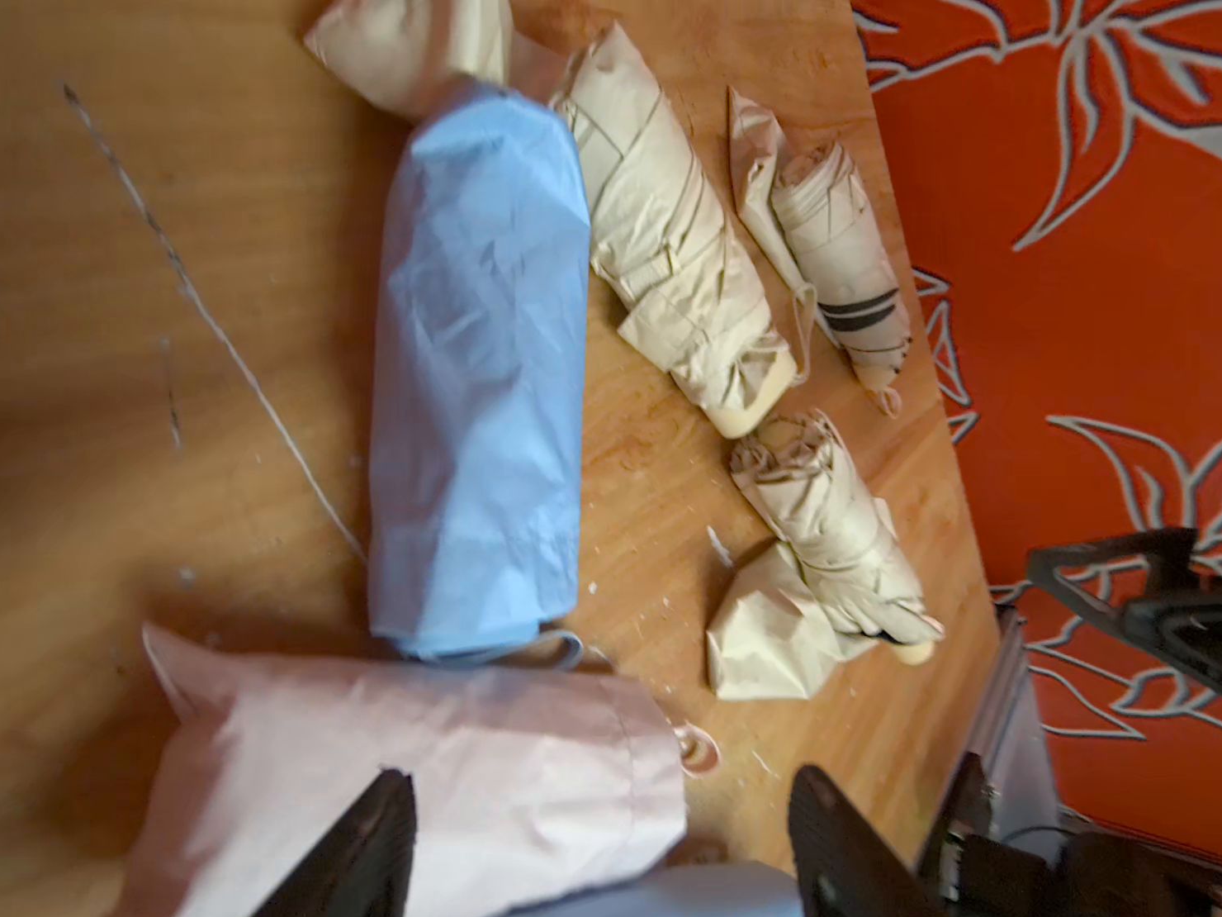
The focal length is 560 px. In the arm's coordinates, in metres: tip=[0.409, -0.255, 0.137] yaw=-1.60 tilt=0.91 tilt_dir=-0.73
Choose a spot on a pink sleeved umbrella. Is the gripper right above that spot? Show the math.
Pink sleeved umbrella: at (486, 772)
Spot straight below the gripper: (420, 714)
Gap right in the image ~ 0.018 m
Gap up in the image ~ -0.016 m
Image right, in the arm's axes = (cos(yaw), sin(yaw)) = (cos(-1.60), sin(-1.60)) = (-0.029, -1.000)
Image up, in the arm's axes = (-sin(yaw), cos(yaw)) = (1.000, -0.029)
Move = gap right * image right + gap up * image up = 0.018 * (-0.029, -1.000) + (-0.016) * (1.000, -0.029) = (-0.017, -0.018) m
New position = tip + move = (0.409, -0.255) + (-0.017, -0.018) = (0.392, -0.273) m
Distance to move = sqrt((-0.017)**2 + (-0.018)**2) = 0.025 m
Lined up (within 0.02 m)? 0.025 >= 0.02, so no
